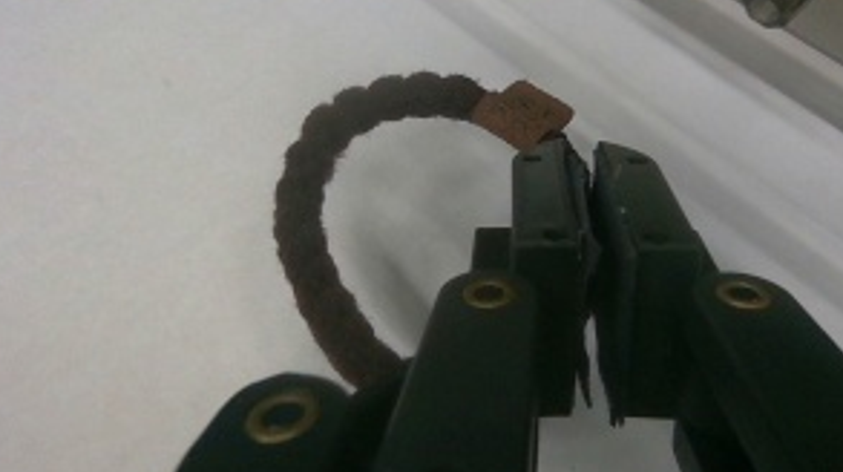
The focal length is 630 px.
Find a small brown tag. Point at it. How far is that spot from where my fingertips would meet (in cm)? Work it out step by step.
Where the fingertips would meet: at (566, 200), depth ≈ 11.2 cm
Small brown tag: at (519, 113), depth ≈ 10.2 cm
Ahead = object depth - fingertip depth = 10.2 - 11.2 = -1.0 cm
Right of the fingertips ≈ -0.8 cm
Down from the fingertips ≈ -1.5 cm
Total distance = √(ahead² + right² + down²) = √((-1.0)² + (-0.8)² + (-1.5)²) = 2.0 cm
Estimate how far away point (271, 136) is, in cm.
15.5
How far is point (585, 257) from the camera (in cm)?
8.4
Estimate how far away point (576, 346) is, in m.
0.078
